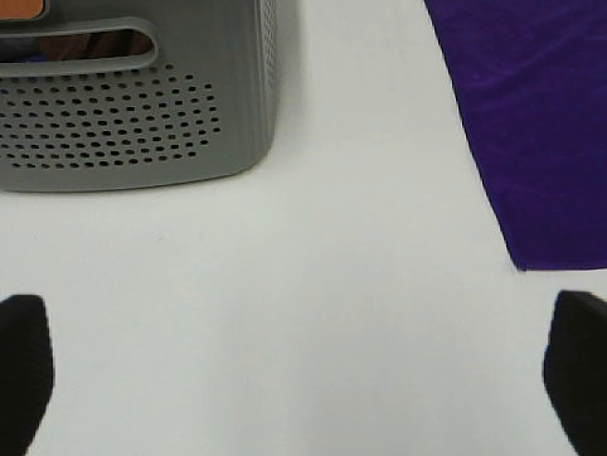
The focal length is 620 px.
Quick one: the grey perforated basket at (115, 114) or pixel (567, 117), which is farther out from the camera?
Pixel (567, 117)
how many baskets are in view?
There is one basket in view.
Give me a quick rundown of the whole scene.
A grey perforated basket with some items in it sits at the top left of a white surface, and a dark purple cloth lies at the right. The middle of the surface is clear. Two black gripper fingers show at the lower left and right edges.
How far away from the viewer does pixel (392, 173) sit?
Roughly 18.4 inches
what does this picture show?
It shows a white surface with a grey basket and a purple cloth on it, seen between two black gripper fingers.
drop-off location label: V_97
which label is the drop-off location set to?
The drop-off location is set to V_97.
